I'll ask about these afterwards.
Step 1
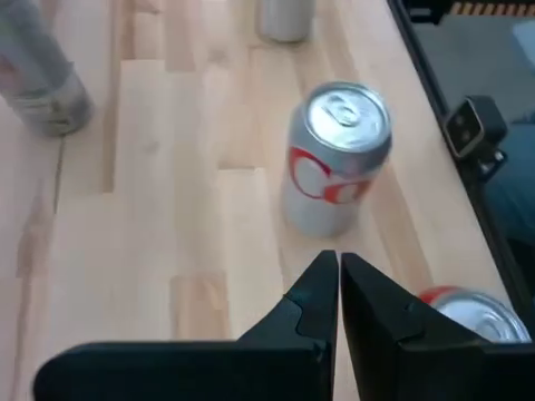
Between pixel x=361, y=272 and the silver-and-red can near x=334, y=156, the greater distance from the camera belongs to the silver-and-red can near x=334, y=156.
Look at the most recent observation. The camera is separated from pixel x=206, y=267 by 294 mm.
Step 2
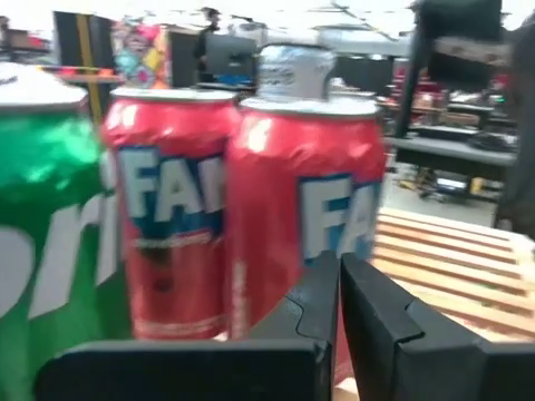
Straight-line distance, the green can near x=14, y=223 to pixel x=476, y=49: 213 mm.
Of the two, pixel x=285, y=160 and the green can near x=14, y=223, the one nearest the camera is the green can near x=14, y=223.
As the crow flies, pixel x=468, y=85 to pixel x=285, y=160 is 152 mm.
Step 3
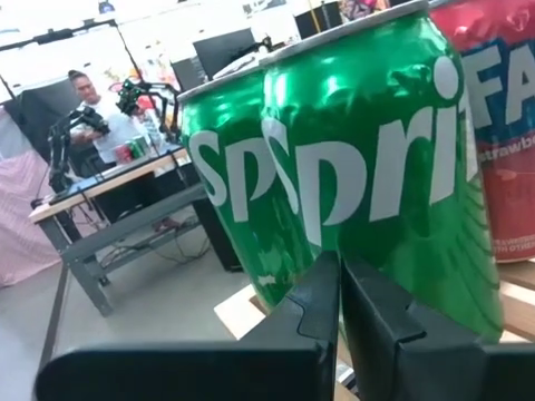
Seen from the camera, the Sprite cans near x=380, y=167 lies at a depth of 94 mm.
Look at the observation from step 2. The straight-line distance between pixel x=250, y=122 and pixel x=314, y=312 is 87 mm.
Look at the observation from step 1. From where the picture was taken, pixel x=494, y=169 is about 314 mm away.
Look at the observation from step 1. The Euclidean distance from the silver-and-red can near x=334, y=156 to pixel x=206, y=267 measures 148 mm.
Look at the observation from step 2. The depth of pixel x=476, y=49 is 183 mm.
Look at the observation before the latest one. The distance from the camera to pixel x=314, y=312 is 67 mm.
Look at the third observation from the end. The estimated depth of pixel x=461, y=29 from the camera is 1699 mm.
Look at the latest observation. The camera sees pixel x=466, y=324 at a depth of 112 mm.
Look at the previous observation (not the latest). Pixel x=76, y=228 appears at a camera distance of 95 mm.
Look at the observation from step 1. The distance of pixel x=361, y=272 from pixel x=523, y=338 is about 128 mm.
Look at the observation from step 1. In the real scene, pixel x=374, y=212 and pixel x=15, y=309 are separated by 288 mm, point to point.
